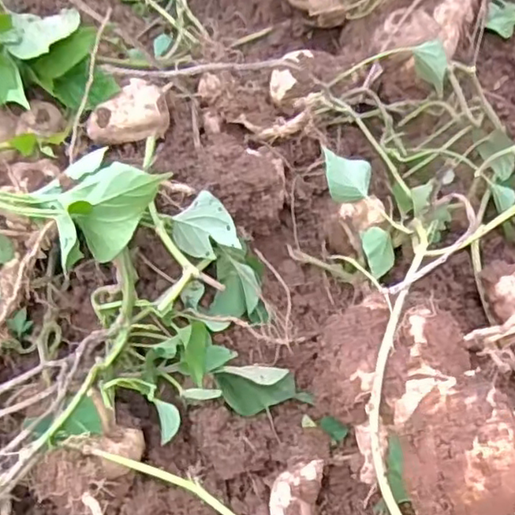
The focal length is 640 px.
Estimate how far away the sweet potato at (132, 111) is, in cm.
53.2
